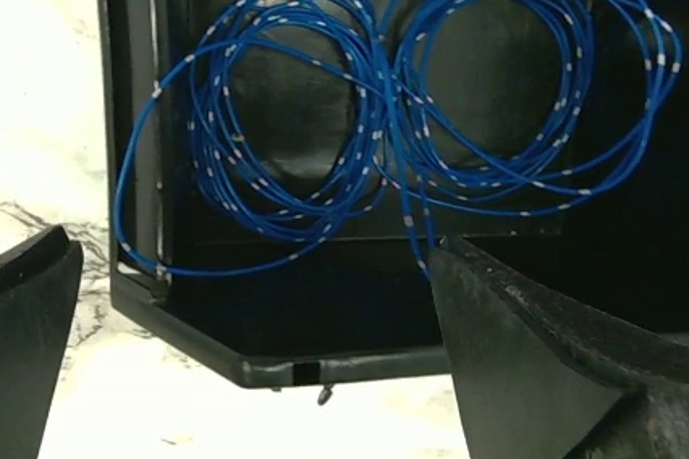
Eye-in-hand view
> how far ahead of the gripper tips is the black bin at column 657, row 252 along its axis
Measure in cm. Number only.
2.3
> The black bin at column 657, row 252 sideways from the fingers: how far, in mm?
123 right
